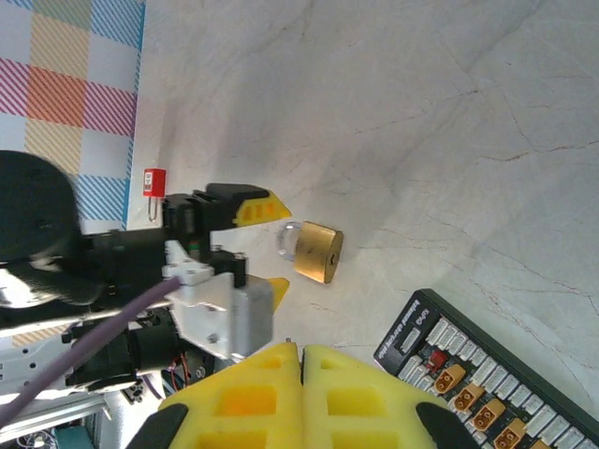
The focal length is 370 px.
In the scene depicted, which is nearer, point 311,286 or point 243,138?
point 311,286

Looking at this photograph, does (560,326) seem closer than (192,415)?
No

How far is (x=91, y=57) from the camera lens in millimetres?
678

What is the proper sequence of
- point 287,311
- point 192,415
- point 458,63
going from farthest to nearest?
point 287,311 → point 458,63 → point 192,415

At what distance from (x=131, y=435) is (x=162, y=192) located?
1.460ft

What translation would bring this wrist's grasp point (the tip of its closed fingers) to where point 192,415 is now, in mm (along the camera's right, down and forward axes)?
(-19, -3, -32)

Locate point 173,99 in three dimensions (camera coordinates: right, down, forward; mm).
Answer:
(-191, -199, 577)

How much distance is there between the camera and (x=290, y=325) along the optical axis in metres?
0.372

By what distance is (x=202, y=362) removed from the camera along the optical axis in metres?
0.479

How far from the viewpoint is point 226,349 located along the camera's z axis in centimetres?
20.3

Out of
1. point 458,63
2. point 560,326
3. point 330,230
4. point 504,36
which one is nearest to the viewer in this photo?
point 560,326

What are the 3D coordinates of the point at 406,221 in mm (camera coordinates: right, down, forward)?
(86, -4, 282)

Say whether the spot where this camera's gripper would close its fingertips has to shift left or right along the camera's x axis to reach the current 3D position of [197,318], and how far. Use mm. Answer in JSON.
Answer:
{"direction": "left", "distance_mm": 59}

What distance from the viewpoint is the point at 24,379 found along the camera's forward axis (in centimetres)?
37.6

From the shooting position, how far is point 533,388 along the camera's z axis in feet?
0.667

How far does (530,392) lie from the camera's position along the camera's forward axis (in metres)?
0.204

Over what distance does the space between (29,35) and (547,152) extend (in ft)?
2.525

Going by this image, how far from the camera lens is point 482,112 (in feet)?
0.798

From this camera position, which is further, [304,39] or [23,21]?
[23,21]

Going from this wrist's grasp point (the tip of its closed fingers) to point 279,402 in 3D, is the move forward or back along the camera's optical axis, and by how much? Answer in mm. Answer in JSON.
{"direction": "back", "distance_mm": 27}

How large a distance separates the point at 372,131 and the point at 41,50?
2.088ft

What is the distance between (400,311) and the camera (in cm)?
28.3

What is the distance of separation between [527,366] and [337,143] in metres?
0.221

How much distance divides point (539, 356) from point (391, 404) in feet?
0.671

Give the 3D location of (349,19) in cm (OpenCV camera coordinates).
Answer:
(4.9, -18.5, 32.6)

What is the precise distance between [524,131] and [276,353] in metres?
0.221

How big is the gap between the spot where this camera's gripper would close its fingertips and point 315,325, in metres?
0.262
